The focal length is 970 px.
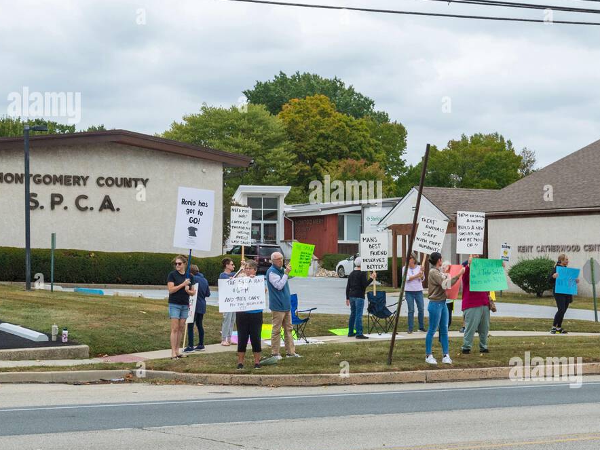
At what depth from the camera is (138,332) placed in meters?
21.6

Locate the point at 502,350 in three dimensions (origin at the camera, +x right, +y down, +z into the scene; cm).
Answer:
(399, 248, 1905)

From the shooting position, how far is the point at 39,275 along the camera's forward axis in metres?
35.0

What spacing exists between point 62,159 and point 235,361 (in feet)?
74.6

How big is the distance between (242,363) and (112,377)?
90.0 inches

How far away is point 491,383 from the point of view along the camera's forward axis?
15.9 metres

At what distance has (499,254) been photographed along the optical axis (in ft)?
137

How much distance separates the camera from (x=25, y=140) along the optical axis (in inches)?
1323

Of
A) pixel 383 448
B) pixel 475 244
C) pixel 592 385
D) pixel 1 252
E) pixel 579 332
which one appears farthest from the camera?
pixel 1 252

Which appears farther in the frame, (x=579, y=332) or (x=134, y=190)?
(x=134, y=190)

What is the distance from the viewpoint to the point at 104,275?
36.2 m

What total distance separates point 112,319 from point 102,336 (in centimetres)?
212

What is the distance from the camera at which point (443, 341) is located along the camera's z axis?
1695 cm

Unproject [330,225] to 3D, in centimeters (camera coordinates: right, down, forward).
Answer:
(198, 4, 6235)

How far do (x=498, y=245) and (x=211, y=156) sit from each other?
42.3 feet

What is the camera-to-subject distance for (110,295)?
1244 inches

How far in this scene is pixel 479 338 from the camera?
1963cm

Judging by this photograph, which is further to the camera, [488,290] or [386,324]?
[386,324]

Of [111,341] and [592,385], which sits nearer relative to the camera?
[592,385]

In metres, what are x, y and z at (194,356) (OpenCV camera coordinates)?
(-1.98, 2.48, 18.44)

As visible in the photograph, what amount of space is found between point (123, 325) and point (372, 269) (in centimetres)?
575

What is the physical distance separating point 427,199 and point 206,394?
36.0 meters

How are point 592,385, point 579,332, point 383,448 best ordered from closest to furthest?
1. point 383,448
2. point 592,385
3. point 579,332
